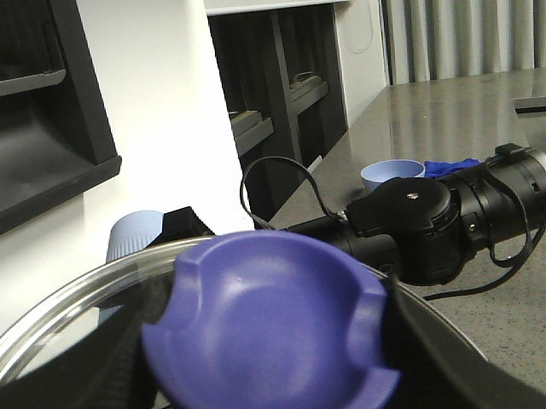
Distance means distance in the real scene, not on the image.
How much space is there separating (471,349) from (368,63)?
2387 millimetres

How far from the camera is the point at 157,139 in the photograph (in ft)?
2.164

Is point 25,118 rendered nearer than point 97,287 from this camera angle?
No

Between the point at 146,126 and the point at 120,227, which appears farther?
the point at 146,126

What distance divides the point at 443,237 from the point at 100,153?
1.234 ft

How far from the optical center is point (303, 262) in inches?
4.24

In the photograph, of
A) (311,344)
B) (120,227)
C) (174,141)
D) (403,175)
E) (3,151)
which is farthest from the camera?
(403,175)

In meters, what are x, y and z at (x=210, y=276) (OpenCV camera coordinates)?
(-0.015, 0.022, 0.101)

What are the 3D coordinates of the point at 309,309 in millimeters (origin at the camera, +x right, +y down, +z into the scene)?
(8, 30, 100)

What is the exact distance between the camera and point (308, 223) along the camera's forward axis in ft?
1.038

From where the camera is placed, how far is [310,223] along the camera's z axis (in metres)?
0.315

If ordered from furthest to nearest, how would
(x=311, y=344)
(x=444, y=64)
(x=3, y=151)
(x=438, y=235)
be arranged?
(x=444, y=64) > (x=3, y=151) > (x=438, y=235) > (x=311, y=344)

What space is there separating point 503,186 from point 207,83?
1.957 ft

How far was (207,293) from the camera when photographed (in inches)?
3.86

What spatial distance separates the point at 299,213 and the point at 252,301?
36.35 inches

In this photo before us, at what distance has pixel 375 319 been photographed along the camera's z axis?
0.311 ft

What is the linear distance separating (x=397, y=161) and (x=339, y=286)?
0.959 m

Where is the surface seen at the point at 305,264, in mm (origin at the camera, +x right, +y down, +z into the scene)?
(8, 20, 107)

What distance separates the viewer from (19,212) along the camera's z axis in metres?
0.402

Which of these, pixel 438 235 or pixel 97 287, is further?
pixel 438 235

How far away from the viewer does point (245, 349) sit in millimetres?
92

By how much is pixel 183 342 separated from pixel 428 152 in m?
1.262

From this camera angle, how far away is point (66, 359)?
70 mm
